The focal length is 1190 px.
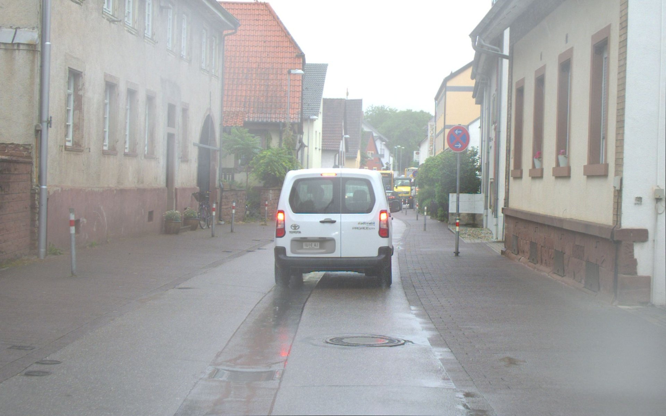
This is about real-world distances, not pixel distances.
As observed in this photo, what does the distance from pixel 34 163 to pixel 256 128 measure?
25.5 meters

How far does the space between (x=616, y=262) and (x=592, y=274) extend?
5.31ft

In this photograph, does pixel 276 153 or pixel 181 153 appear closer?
pixel 181 153

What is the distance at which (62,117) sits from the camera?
21901mm

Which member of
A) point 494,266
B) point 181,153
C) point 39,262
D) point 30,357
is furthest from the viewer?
point 181,153

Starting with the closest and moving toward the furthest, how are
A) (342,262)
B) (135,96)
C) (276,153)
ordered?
(342,262), (135,96), (276,153)

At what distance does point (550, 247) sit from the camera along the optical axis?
21758 mm

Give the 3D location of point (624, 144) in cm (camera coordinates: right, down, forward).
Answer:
(392, -79, 1584)

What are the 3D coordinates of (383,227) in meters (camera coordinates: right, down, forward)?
(0.77, 0.35, 17.25)

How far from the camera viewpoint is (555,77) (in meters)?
21.7

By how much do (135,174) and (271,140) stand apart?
24892mm

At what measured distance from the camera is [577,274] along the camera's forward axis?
62.0 ft

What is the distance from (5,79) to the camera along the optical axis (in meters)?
21.0

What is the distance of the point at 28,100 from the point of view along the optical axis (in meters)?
20.9

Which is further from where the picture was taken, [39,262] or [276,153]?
[276,153]

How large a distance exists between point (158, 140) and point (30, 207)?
10973 mm

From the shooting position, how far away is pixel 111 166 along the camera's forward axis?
25422 mm

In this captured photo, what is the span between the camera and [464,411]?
8.02 metres

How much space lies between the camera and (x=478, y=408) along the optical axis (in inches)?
330

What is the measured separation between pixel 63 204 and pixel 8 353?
12.4 metres

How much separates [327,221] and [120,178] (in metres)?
10.1

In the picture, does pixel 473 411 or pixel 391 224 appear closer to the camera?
pixel 473 411

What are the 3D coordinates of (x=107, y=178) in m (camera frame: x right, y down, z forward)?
(-4.73, -0.54, 25.11)
